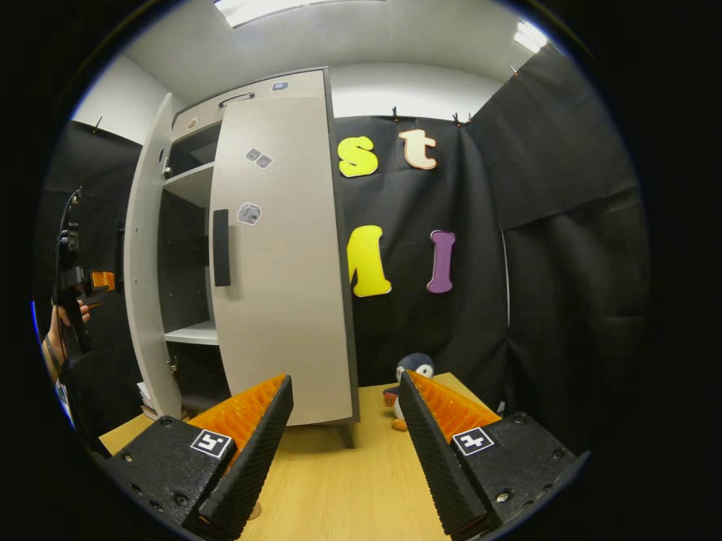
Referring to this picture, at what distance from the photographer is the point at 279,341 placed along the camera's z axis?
14.67 inches

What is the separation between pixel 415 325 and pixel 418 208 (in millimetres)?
526

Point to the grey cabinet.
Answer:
(248, 93)

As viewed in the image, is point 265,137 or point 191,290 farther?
point 191,290

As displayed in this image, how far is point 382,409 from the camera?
607 mm

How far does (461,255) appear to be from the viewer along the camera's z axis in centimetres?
96.1

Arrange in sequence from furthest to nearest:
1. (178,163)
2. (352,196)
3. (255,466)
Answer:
(352,196), (178,163), (255,466)

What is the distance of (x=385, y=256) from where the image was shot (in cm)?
93.1

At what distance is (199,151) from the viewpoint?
575 mm

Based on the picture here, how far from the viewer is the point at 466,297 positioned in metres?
0.952

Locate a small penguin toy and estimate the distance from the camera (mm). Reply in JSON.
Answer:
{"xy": [413, 363], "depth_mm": 536}

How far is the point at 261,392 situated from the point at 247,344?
29.2 cm

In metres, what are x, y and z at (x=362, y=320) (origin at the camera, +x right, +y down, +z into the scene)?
(0.007, 0.209, 0.911)

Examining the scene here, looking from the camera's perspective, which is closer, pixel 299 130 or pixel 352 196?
pixel 299 130

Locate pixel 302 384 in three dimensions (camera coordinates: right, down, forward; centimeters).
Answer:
(-9.7, 21.9, 36.9)

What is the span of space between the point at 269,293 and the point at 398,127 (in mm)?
1070

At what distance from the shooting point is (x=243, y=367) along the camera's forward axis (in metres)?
0.357

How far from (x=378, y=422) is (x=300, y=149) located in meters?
0.749

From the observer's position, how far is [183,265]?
24.31 inches

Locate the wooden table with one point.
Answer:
(339, 484)
